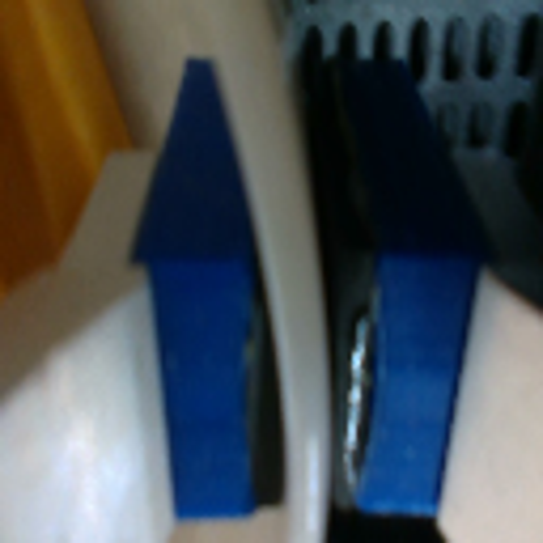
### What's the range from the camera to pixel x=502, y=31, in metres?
Depth: 0.16 metres.

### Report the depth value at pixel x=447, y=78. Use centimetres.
Around 16 centimetres.

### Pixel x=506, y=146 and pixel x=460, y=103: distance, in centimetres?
Somewhere around 2 centimetres.

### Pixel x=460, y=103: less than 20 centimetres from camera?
Yes

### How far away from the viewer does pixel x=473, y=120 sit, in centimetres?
It's 17 centimetres away.

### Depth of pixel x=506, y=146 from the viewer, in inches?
Pixel x=506, y=146 sits about 7 inches away.

